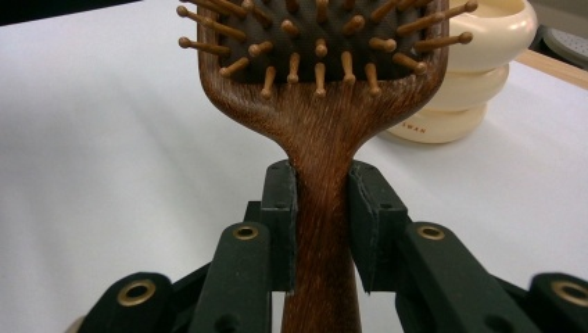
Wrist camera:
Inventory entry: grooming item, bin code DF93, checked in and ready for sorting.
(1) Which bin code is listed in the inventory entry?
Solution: The listed bin code is DF93.
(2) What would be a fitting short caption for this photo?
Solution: Robot gripper holding a wooden hairbrush
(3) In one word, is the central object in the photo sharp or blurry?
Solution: Sharp
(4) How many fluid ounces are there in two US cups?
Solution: There are 16 US fluid ounces in two US cups.
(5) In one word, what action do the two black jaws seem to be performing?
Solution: Gripping
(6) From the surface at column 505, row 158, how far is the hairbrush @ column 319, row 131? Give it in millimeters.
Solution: 231 mm
